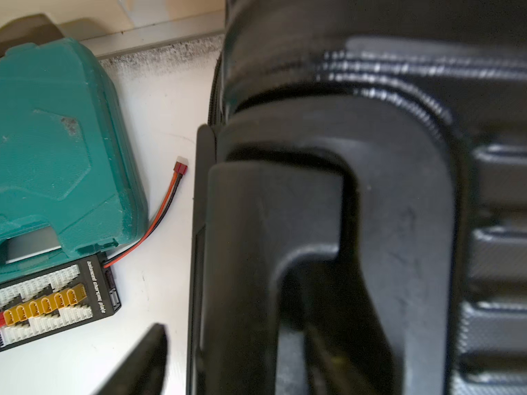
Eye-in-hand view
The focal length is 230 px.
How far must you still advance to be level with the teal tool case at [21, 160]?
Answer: 14.6 centimetres
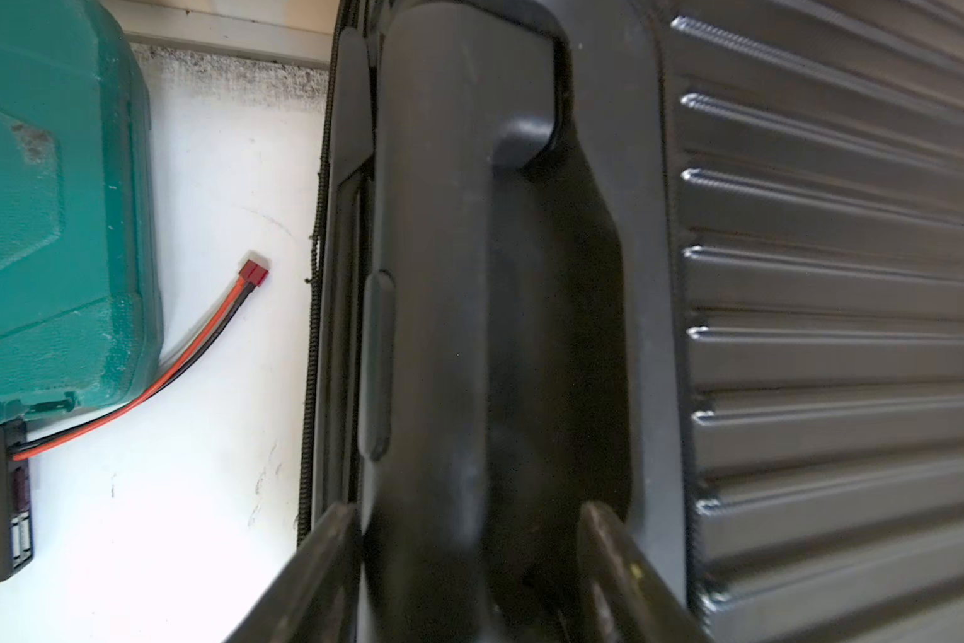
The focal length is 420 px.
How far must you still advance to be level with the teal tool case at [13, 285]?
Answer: 10.0 centimetres
